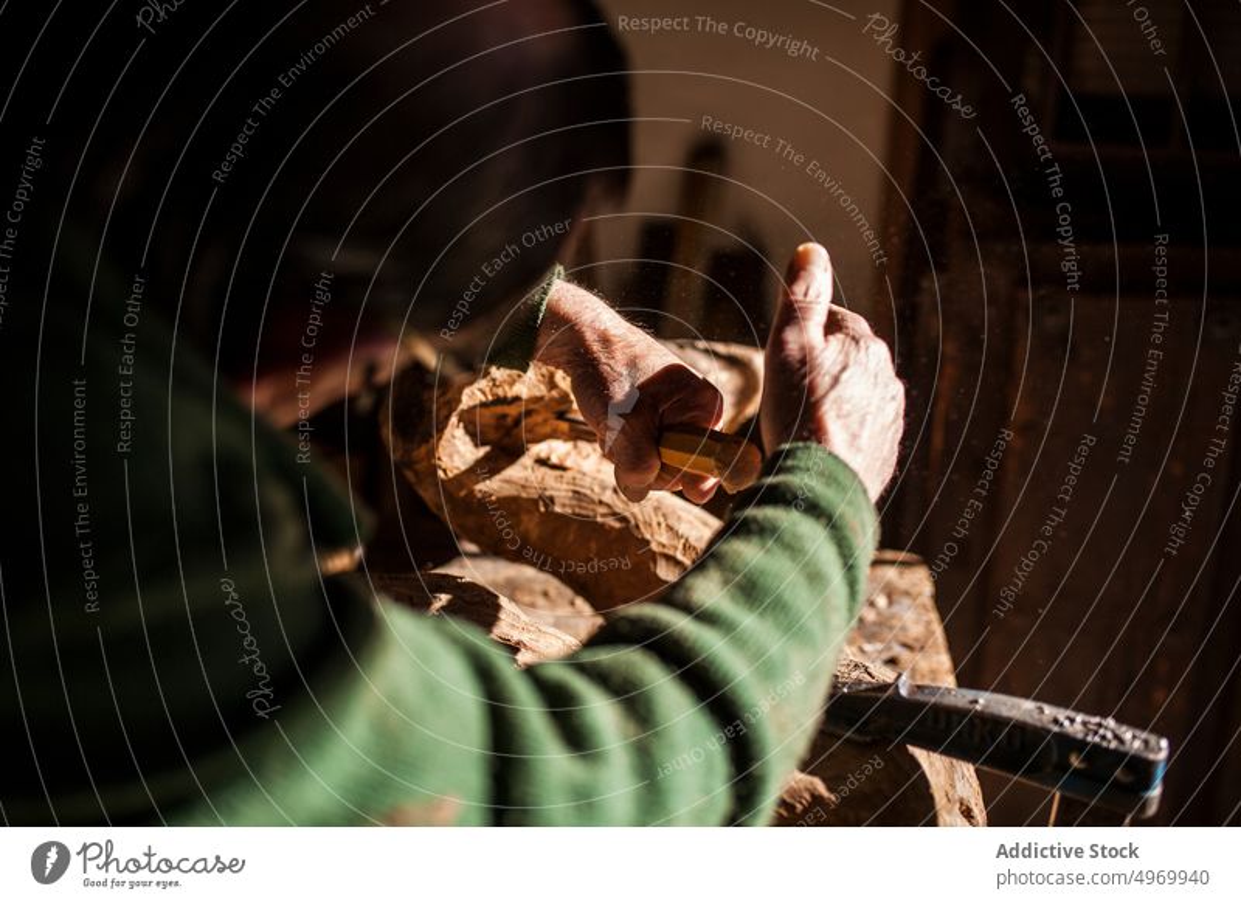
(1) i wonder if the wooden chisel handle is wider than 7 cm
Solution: no
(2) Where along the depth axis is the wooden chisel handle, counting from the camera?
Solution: 99.6 cm
